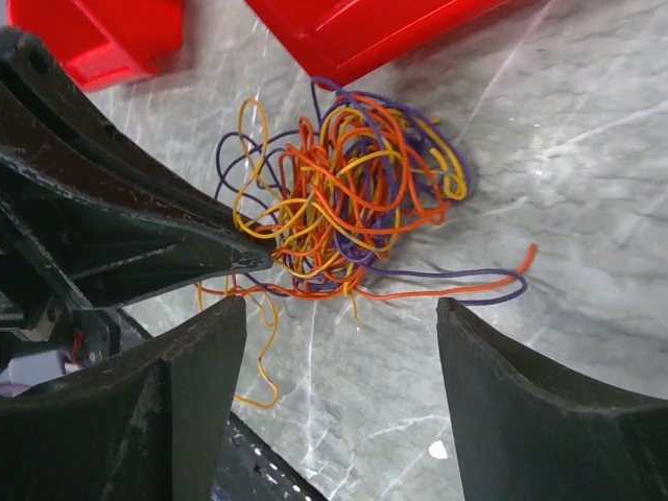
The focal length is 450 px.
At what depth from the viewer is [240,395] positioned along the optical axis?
313 millimetres

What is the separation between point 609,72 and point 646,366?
0.333 feet

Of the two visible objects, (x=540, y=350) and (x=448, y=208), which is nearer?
(x=540, y=350)

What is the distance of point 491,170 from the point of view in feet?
0.59

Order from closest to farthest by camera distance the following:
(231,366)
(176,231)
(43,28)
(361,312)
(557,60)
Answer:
1. (231,366)
2. (557,60)
3. (176,231)
4. (361,312)
5. (43,28)

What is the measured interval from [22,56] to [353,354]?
186mm

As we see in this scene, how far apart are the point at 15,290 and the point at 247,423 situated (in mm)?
180

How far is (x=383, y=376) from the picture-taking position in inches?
8.91

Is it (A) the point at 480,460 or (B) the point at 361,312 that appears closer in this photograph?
(A) the point at 480,460

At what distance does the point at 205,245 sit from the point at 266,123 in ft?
0.35

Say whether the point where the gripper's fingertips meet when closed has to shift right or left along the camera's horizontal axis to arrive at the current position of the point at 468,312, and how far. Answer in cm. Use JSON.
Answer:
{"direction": "right", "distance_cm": 3.5}

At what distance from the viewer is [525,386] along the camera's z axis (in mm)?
73

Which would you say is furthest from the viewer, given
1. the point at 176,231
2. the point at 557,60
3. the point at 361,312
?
the point at 361,312

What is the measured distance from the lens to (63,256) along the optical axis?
0.588 ft

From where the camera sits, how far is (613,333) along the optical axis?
0.15m

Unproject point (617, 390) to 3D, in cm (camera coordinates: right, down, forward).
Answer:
(4.6, 2.3, 7.1)

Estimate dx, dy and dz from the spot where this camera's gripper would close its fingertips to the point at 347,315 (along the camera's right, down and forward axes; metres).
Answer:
(0.005, 0.017, 0.092)

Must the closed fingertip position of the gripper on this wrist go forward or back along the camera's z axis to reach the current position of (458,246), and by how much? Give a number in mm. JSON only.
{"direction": "forward", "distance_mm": 44}

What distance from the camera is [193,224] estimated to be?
18.5 cm

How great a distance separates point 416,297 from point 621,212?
0.09 metres

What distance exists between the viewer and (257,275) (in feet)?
0.95

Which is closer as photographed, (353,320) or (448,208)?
(448,208)

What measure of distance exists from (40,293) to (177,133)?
19.2 cm

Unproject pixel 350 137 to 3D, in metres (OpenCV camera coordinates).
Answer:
(0.007, -0.046, 0.184)

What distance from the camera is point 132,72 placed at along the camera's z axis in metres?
0.32

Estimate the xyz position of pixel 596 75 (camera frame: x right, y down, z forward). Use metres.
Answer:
(0.092, -0.061, 0.152)

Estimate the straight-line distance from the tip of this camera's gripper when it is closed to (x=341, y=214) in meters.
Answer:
0.05
